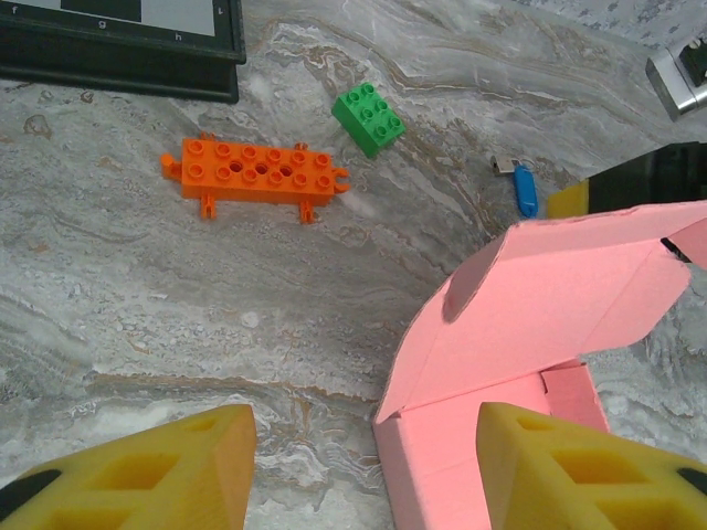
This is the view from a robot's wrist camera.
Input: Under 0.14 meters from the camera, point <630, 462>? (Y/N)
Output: Y
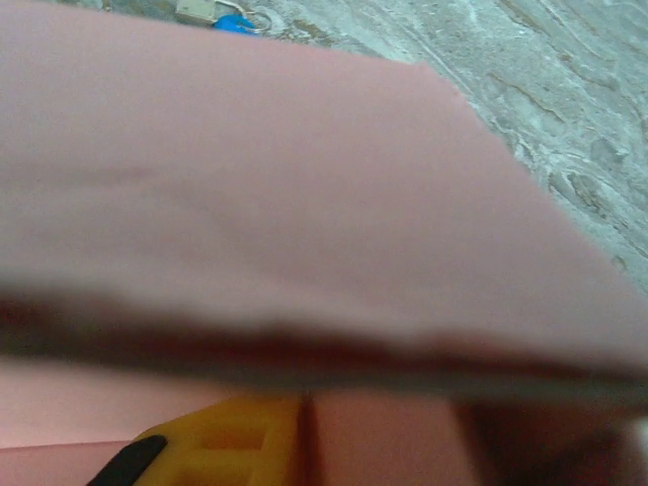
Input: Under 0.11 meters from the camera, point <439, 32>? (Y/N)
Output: N
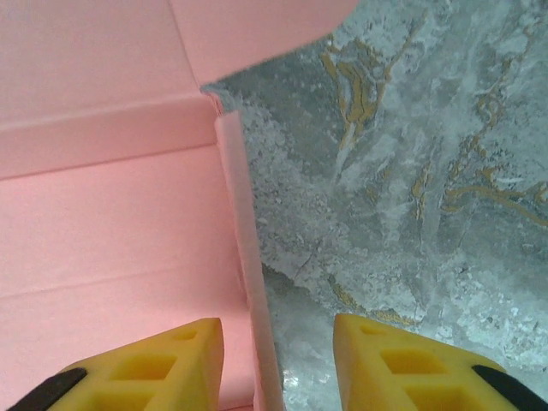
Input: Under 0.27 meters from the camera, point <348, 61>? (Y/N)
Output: Y
